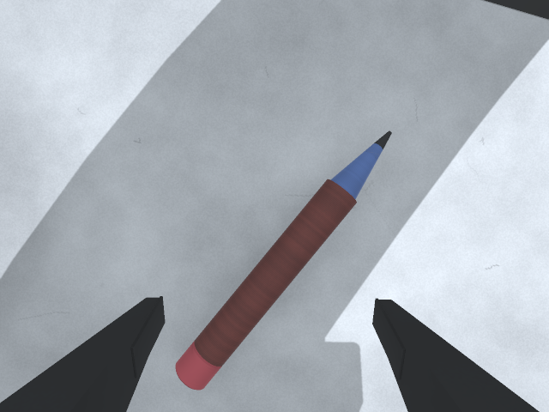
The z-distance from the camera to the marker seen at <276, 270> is 0.142 metres.
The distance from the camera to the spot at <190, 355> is 0.144 metres.
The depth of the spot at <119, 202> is 0.158 metres.
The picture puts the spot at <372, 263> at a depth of 0.158 metres.
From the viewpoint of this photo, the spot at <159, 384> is 0.159 metres away.
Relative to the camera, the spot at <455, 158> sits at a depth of 0.158 metres.
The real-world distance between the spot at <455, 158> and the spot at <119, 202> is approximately 0.160 metres.
